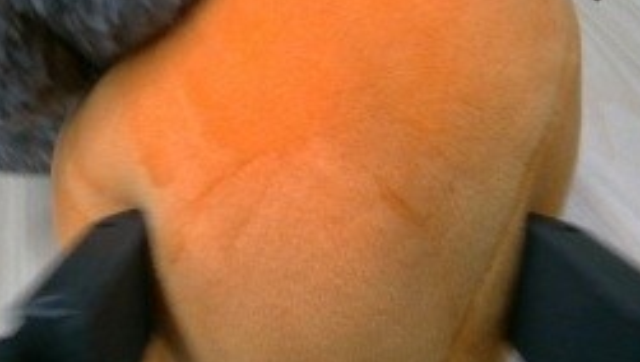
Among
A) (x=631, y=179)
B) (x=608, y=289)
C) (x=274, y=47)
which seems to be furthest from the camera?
(x=631, y=179)

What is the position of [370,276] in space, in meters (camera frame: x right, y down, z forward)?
(0.007, 0.013, 0.076)

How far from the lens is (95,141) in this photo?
97mm

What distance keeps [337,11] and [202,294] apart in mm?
45

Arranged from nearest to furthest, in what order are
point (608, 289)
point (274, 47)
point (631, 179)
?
point (608, 289)
point (274, 47)
point (631, 179)

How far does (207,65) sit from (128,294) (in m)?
0.043

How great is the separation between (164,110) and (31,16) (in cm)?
3.2

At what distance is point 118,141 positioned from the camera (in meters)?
0.088

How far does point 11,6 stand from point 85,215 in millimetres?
38

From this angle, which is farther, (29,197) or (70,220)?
(29,197)

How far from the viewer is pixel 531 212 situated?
0.090m

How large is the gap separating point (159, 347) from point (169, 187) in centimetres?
2.7

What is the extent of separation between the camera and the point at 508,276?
88mm

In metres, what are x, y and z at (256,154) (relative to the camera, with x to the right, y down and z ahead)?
(-0.009, -0.004, 0.078)

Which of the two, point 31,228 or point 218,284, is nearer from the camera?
point 218,284

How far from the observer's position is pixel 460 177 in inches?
3.16

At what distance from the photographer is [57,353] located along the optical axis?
0.200 ft

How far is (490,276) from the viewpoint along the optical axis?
8.5cm

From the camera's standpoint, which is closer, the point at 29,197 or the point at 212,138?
the point at 212,138

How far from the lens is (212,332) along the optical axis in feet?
0.260

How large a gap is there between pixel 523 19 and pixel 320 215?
41 mm

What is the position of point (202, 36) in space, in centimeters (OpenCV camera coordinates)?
(-2.1, -2.6, 9.8)

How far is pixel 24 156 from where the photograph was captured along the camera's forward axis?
104 millimetres
